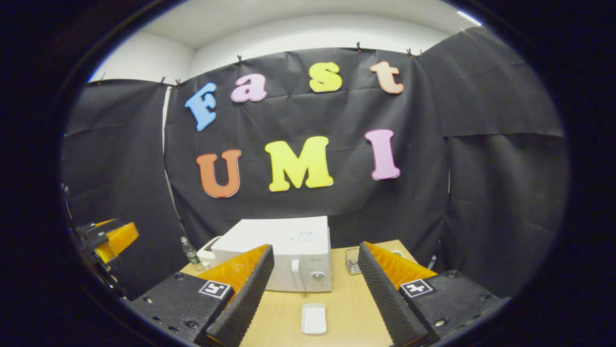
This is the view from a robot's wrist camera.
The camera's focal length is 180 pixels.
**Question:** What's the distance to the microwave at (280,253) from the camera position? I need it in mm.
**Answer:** 465 millimetres

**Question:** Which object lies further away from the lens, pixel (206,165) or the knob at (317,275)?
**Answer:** pixel (206,165)

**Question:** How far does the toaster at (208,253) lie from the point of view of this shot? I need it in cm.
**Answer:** 56.9 centimetres

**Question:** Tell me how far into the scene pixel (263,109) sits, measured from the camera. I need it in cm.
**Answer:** 92.2 centimetres

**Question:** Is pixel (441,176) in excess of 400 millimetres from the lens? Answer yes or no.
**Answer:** yes

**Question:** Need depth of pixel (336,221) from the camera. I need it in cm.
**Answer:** 93.2 centimetres

